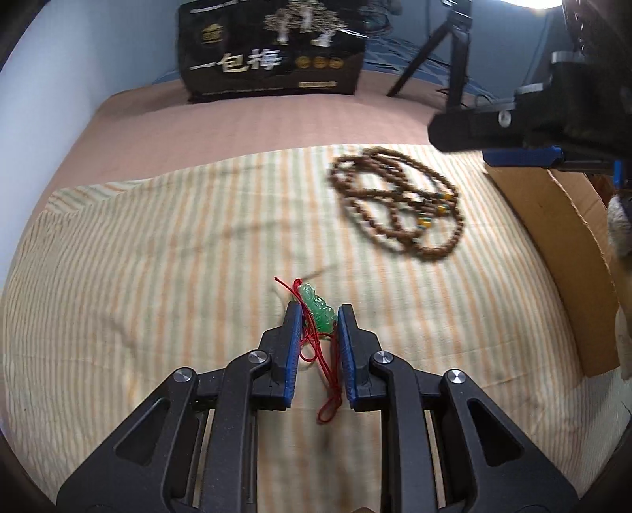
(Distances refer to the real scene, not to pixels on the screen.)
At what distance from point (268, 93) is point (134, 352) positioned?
0.309 meters

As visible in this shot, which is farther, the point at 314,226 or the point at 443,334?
the point at 314,226

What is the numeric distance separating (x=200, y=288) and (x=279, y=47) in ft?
0.924

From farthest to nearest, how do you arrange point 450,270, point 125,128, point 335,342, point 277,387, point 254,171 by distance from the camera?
point 125,128
point 254,171
point 450,270
point 335,342
point 277,387

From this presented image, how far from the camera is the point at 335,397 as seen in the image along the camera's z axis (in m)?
0.101

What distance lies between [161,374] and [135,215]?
0.388ft

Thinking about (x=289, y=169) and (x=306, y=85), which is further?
(x=306, y=85)

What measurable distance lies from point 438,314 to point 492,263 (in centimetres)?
6.9

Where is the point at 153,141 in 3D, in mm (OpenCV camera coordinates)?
(-177, -116, 202)

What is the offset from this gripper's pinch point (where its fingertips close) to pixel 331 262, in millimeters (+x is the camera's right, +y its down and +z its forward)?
(9, -27, 10)

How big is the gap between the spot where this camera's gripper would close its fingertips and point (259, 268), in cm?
4.0

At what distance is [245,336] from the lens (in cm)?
11.4

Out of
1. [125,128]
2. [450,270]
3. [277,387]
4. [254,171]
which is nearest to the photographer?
[277,387]

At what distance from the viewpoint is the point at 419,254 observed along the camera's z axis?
0.148 metres

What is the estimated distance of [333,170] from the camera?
174mm

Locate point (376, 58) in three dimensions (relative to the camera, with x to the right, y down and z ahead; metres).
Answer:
(0.164, -0.522, 0.502)

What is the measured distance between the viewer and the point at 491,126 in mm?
63

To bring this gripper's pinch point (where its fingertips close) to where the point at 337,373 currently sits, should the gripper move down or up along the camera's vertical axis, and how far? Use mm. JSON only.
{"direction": "down", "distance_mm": 27}

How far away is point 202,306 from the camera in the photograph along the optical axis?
12.0cm

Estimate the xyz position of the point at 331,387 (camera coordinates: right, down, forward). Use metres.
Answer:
(0.007, 0.067, 0.104)

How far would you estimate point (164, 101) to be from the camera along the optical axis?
0.259 metres

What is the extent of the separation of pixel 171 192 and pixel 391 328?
177 millimetres

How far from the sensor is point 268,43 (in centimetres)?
21.1

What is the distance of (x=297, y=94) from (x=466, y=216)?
0.817 ft

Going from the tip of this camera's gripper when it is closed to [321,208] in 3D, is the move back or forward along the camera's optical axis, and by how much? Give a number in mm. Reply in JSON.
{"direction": "forward", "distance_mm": 30}

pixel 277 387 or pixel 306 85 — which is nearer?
pixel 277 387

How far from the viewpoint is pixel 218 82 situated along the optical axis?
0.237m
